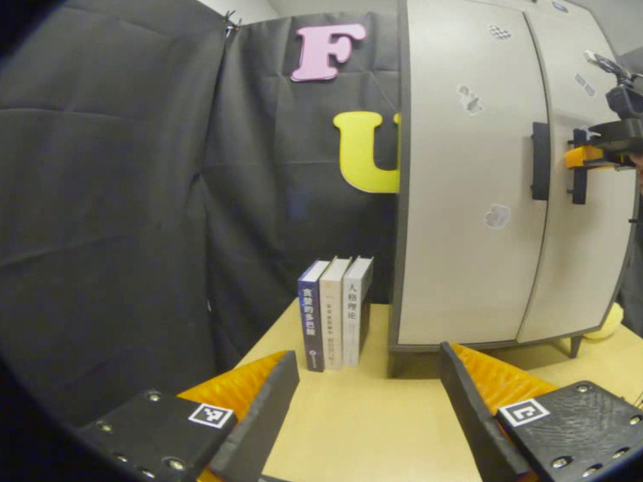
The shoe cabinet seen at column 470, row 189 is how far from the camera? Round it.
42 centimetres

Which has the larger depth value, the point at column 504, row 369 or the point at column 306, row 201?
The point at column 306, row 201

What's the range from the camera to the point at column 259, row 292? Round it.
117 centimetres

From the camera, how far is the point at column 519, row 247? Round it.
42 centimetres

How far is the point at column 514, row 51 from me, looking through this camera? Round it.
31 centimetres

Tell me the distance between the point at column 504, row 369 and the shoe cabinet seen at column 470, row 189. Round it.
40 centimetres

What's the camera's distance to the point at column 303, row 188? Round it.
105 centimetres

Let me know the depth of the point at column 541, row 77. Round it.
32 centimetres

